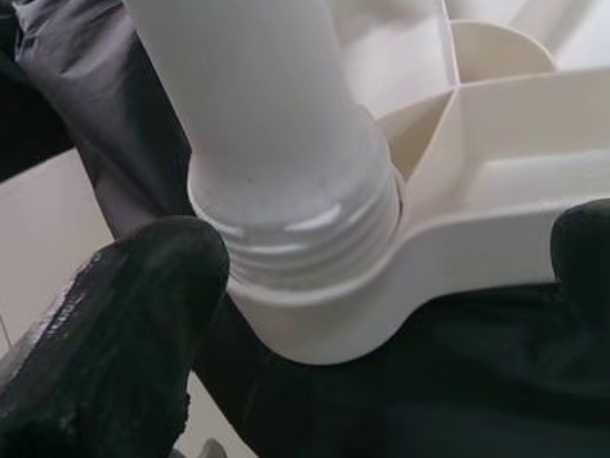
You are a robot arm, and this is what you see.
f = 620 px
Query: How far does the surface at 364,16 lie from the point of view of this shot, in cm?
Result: Roughly 24.8 centimetres from the viewpoint.
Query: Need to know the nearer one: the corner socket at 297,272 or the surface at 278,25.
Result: It looks like the surface at 278,25 is nearer.
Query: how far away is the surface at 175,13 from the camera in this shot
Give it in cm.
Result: About 10.6 centimetres from the camera.
